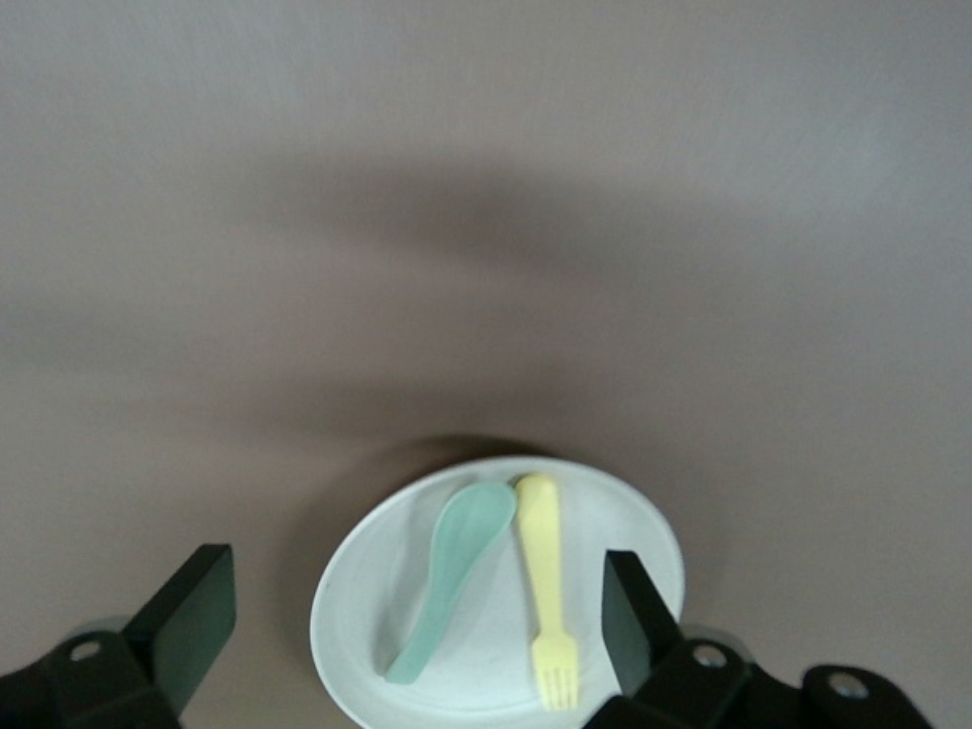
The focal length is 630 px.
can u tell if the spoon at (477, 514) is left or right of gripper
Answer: right
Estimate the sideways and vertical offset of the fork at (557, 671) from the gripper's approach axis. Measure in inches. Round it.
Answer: 3 inches right and 6 inches down
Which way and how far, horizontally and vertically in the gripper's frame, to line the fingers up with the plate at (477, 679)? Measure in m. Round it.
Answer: 0.02 meters right and 0.15 meters down
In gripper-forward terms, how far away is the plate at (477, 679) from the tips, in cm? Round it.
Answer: 19 centimeters
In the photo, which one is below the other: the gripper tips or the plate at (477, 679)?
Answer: the plate at (477, 679)
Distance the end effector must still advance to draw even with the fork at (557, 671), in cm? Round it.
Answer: 19 centimeters
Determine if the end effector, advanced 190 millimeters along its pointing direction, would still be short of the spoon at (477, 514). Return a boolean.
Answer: false
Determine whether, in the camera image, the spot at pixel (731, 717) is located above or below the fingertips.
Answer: below
